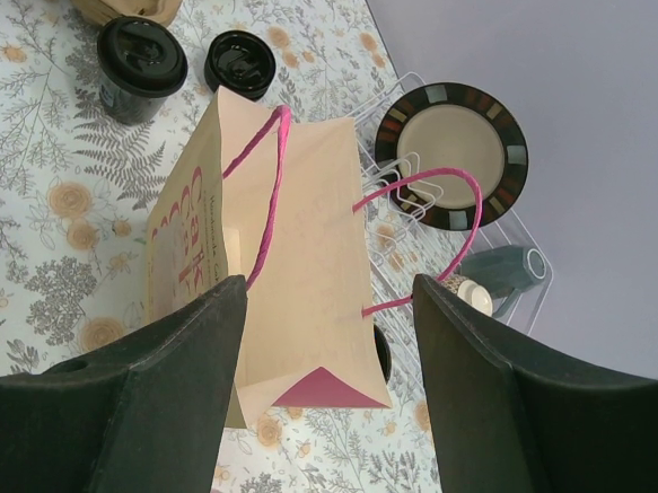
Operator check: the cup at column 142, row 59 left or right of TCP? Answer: Left.
